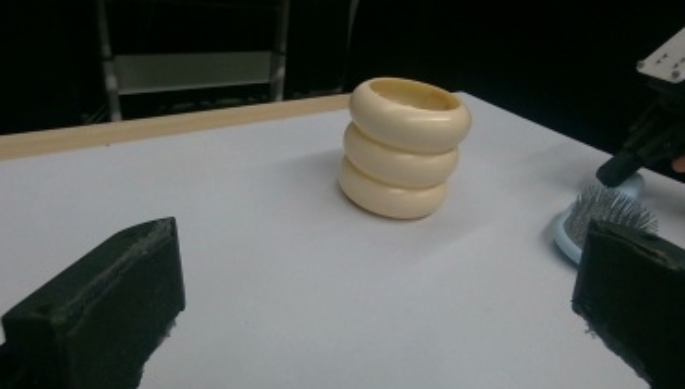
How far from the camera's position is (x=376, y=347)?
0.237m

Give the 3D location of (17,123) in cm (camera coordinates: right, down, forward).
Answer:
(-101.7, -22.3, 125.4)

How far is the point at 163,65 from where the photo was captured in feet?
5.211

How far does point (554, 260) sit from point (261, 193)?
260 mm

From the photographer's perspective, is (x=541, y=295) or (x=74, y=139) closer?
(x=541, y=295)

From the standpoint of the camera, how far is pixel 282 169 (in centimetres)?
39.4

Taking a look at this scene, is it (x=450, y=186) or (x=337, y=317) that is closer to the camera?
(x=337, y=317)

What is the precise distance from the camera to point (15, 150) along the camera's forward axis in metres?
0.374

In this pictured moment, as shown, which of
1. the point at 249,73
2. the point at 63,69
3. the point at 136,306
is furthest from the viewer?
the point at 249,73

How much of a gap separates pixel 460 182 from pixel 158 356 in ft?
1.096

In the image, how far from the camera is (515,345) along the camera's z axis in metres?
0.256

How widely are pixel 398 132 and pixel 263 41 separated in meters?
1.773

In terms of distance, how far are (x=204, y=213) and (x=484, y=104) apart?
21.54 inches

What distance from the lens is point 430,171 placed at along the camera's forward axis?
12.81 inches

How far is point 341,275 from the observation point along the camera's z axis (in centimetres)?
28.5

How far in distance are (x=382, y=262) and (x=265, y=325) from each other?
0.104m

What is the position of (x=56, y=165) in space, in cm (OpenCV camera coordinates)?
(-24.1, -2.4, 33.7)

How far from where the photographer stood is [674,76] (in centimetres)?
38.4

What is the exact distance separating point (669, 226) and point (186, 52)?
1755 millimetres

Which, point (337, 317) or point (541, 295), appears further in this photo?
point (541, 295)

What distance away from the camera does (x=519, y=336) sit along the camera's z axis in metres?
0.264

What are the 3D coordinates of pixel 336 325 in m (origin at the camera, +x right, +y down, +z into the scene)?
(-0.004, 0.081, 0.246)

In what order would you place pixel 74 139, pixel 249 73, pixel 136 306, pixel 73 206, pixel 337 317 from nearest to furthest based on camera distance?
pixel 136 306
pixel 337 317
pixel 73 206
pixel 74 139
pixel 249 73
